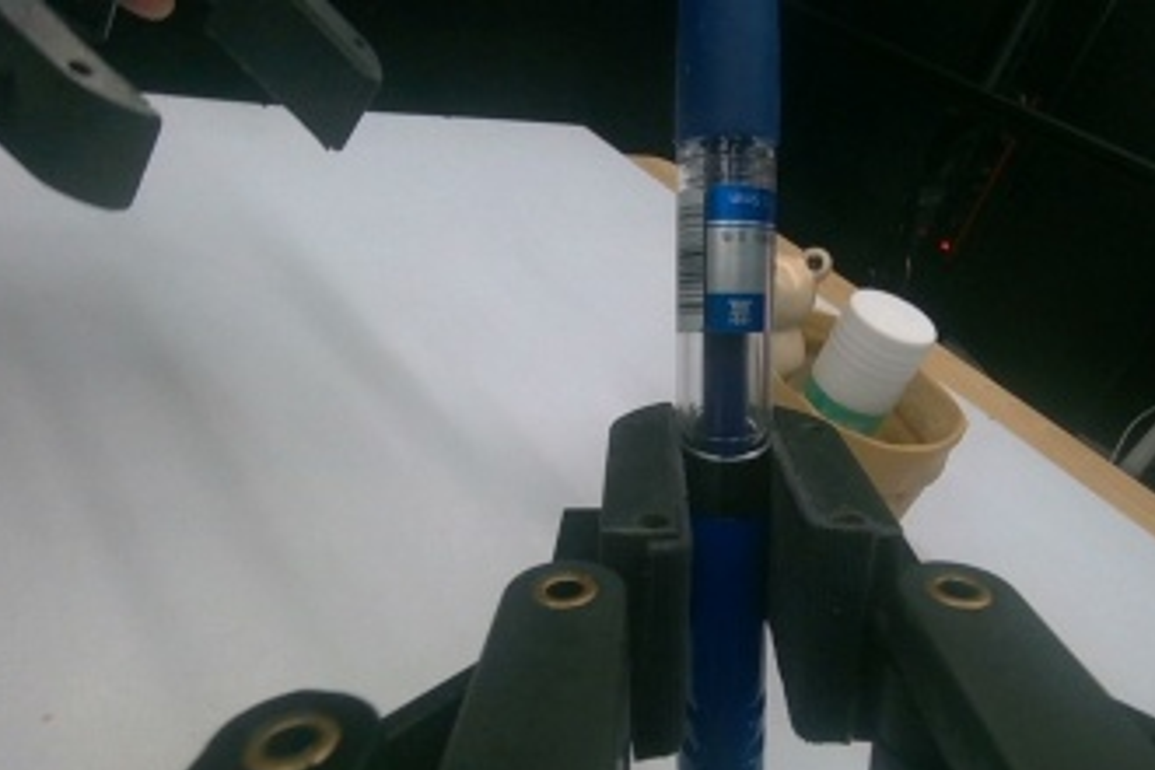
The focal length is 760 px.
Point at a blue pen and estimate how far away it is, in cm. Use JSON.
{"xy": [722, 498], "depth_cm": 8.9}
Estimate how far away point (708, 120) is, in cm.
8.5
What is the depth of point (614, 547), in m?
0.07
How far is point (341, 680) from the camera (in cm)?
18.9
